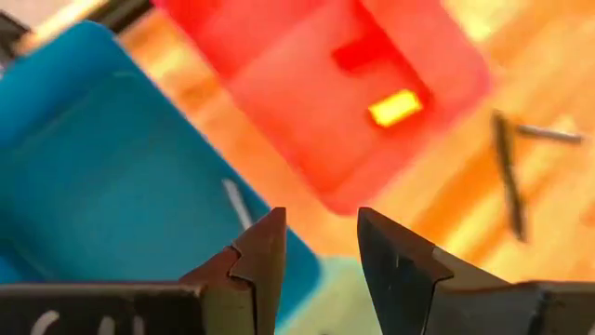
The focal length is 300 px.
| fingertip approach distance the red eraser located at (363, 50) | 23.5 cm |
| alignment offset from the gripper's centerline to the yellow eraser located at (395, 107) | 8.6 cm right, 1.1 cm up |
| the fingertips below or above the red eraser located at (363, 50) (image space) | below |
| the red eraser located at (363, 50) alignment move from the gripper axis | 5.4 cm right, 6.5 cm up |
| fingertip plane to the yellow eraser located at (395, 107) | 21.0 cm |
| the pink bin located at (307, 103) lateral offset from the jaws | 0.3 cm left |
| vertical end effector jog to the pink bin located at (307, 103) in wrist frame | 1.5 cm up |
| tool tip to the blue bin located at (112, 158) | 23.5 cm |
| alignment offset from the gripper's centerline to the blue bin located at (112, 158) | 17.5 cm left, 2.5 cm down |
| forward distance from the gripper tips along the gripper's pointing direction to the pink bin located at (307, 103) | 20.5 cm |
